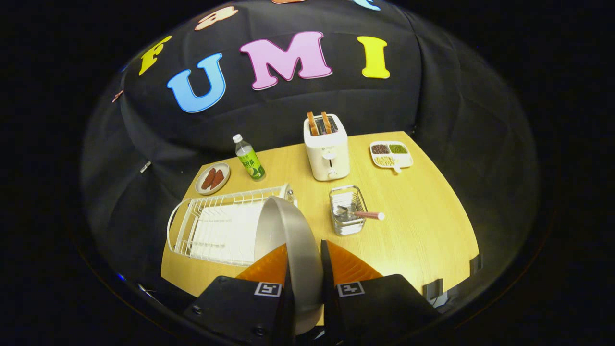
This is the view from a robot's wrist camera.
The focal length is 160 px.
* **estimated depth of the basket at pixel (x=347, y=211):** 39.2 centimeters
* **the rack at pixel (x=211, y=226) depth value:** 44.6 centimeters
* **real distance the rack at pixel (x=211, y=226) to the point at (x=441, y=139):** 121.1 centimeters
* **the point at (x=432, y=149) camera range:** 75.9 centimeters
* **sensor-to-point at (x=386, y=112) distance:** 72.7 centimeters
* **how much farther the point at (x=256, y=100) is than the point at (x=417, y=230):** 26.1 centimeters
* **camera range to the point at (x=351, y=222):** 34.4 centimeters
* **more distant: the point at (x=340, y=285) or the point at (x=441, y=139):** the point at (x=441, y=139)
